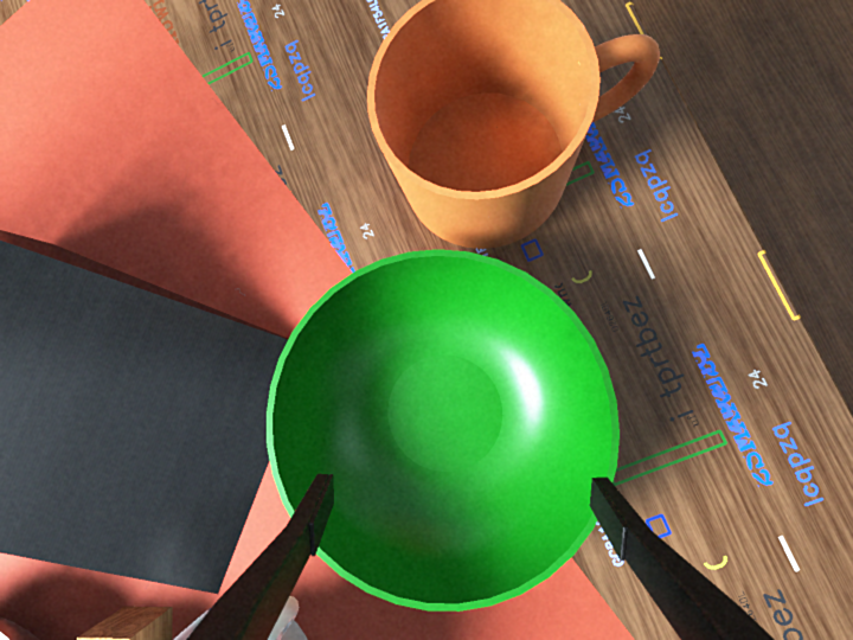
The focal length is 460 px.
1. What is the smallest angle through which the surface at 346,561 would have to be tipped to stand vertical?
11 deg
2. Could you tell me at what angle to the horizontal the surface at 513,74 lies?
90 deg
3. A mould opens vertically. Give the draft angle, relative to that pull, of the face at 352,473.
47 deg
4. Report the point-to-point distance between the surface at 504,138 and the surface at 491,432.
16.1 cm
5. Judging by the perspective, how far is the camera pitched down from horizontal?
80 deg
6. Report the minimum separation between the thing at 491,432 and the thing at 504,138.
1.4 cm
